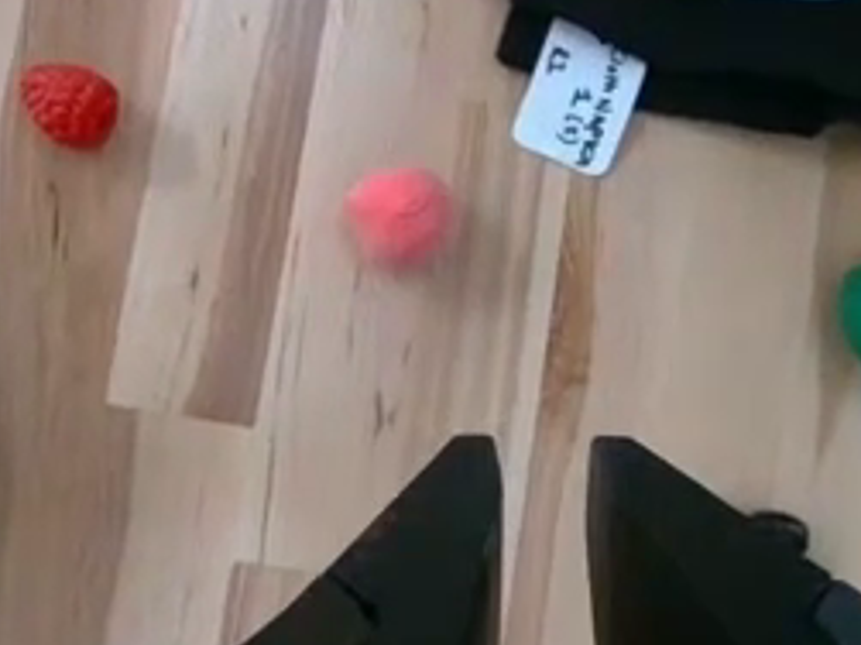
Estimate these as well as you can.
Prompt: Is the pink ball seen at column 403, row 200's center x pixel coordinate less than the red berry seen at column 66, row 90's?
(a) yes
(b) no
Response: b

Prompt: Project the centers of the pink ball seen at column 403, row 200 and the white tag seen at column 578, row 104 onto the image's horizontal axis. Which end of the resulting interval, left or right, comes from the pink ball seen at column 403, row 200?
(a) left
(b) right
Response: a

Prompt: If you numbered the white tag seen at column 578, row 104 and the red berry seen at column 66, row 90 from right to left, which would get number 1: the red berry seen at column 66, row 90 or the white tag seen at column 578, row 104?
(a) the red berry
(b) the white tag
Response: b

